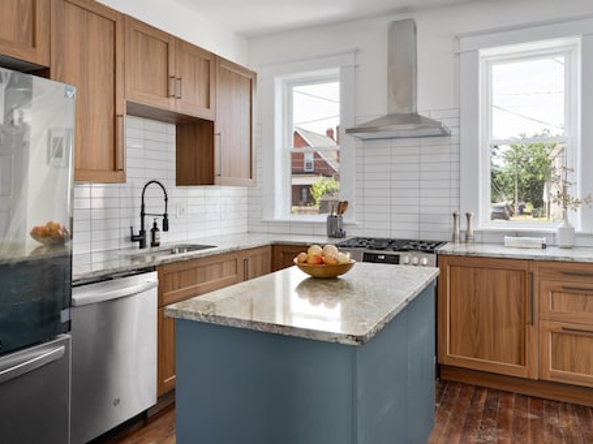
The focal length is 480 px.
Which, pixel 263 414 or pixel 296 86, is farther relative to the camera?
pixel 296 86

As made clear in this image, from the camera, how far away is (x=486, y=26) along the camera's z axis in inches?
152

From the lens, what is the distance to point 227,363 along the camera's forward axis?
162 cm

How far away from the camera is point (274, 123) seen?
186 inches

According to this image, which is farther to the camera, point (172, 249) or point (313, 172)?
point (313, 172)

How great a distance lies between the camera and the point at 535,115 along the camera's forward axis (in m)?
3.91

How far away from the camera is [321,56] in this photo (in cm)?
447

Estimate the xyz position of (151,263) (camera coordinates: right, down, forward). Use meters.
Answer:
(-0.83, 0.24, 2.73)

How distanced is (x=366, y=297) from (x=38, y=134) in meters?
1.41

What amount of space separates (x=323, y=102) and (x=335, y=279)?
9.27ft

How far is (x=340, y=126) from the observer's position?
14.6 feet

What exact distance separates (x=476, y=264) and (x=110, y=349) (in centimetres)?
240

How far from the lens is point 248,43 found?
4.79 metres

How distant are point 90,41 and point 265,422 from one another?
2.21 m

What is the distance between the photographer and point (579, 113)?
3684 millimetres

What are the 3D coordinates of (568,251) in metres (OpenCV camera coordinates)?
(1.83, 0.20, 3.37)

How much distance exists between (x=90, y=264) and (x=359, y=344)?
1766 millimetres

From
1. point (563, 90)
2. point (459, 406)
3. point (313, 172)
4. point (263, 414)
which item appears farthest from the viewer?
point (313, 172)

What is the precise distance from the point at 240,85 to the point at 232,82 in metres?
0.14

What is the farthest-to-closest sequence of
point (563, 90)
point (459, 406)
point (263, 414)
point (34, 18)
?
1. point (563, 90)
2. point (459, 406)
3. point (34, 18)
4. point (263, 414)

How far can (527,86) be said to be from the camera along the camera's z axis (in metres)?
3.93

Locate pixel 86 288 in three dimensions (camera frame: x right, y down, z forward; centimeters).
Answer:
(-103, 32, 233)
